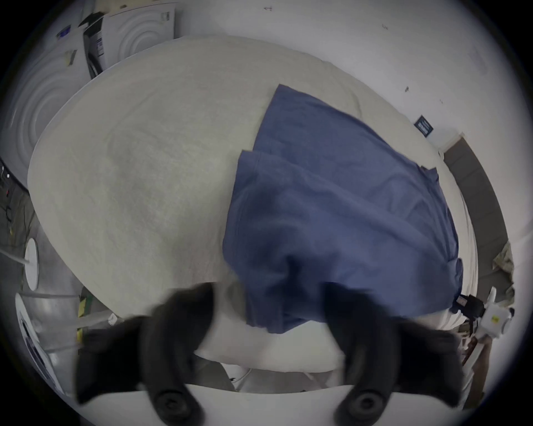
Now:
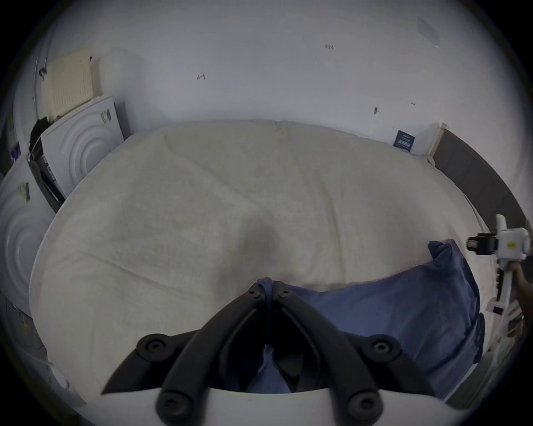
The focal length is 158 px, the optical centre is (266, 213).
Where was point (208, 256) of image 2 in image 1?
[279, 80]
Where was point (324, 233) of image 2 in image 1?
[350, 105]
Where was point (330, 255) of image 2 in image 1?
[353, 113]
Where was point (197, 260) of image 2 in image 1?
[271, 79]
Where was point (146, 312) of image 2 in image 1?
[224, 86]
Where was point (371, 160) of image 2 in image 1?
[390, 111]
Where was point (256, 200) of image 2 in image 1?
[309, 77]
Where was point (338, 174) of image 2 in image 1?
[363, 98]
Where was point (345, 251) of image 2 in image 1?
[362, 118]
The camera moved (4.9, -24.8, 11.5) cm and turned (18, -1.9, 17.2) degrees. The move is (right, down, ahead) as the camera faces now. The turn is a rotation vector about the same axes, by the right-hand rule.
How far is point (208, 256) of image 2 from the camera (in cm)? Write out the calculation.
In image 1: (279, 80)
Lens distortion: too large to triangulate
Depth by eye ≈ 21.4 cm
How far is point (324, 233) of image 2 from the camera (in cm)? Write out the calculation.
In image 1: (350, 105)
Lens distortion: too large to triangulate
Depth by eye ≈ 25.2 cm
